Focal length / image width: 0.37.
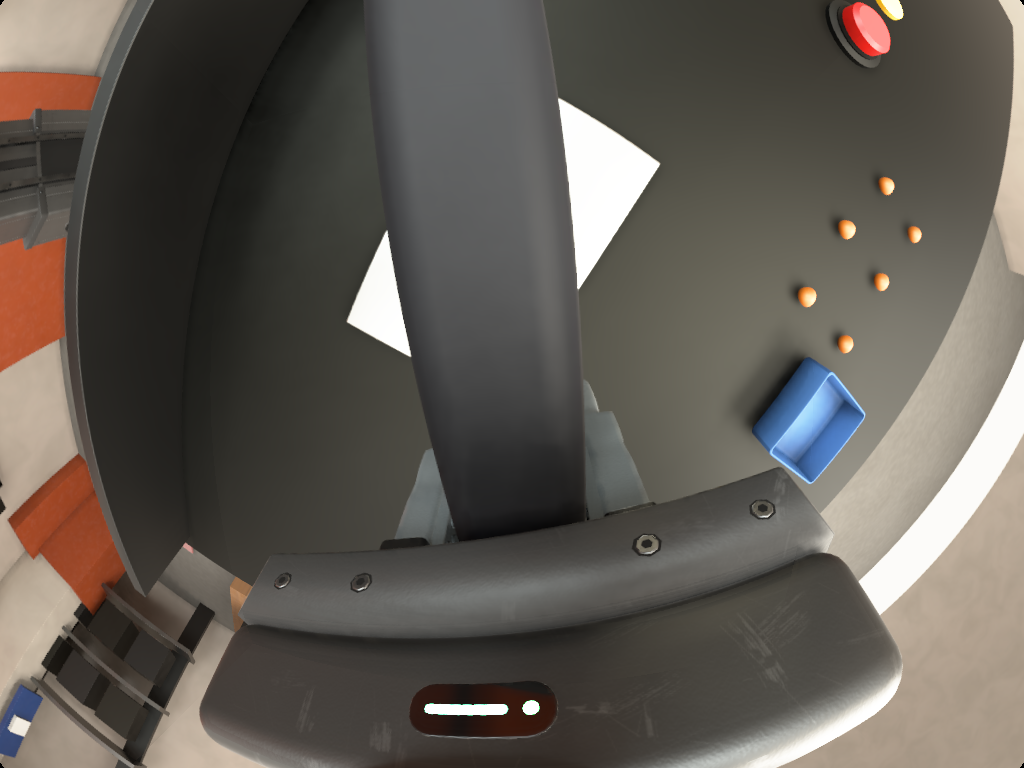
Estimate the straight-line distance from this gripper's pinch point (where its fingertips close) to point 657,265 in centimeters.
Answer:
25.7

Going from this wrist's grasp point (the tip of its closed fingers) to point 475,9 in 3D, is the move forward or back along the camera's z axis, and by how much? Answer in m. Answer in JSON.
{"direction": "back", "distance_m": 0.116}

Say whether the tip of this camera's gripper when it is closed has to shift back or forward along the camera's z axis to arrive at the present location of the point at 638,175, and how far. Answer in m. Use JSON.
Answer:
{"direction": "forward", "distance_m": 0.135}

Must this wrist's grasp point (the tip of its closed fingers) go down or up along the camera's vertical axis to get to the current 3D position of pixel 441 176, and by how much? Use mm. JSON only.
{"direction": "up", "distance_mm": 40}

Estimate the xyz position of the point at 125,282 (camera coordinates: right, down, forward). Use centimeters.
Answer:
(-37.2, -9.8, 22.6)

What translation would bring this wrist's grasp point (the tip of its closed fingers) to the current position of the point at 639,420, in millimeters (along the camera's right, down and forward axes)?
(135, 28, 252)

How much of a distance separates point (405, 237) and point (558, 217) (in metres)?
0.02

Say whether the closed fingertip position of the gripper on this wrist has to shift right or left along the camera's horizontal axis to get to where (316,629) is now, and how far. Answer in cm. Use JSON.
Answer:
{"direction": "left", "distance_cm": 3.9}

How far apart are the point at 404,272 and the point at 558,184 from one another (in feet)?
0.09

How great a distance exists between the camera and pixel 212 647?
2.21 meters

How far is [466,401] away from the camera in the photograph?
0.202 ft

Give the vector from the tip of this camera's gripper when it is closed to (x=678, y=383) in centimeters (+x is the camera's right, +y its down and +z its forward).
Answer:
(17.4, -1.2, 23.2)

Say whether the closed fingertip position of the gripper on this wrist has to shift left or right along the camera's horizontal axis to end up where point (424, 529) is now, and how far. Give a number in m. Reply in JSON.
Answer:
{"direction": "left", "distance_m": 0.026}

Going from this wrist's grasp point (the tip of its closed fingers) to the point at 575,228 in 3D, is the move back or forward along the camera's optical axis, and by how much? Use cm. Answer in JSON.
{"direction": "forward", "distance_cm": 15.8}

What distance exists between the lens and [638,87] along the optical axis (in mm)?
262

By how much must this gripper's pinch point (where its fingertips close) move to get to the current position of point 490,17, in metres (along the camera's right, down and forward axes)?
(-0.007, -0.064, -0.115)

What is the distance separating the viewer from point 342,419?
0.41 meters

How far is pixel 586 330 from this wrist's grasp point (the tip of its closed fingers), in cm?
23.1

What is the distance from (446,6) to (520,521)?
9.0cm

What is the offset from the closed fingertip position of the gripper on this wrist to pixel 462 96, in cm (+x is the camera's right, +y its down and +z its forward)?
(-1.1, -5.1, -11.0)
